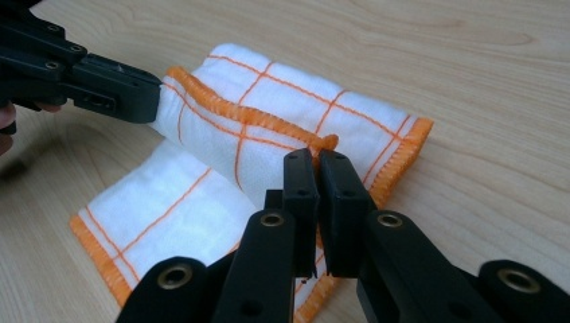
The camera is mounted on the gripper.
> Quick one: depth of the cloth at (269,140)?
10.0cm
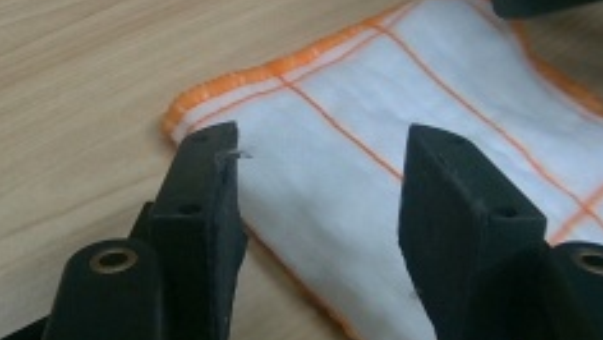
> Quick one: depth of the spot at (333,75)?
17.9cm
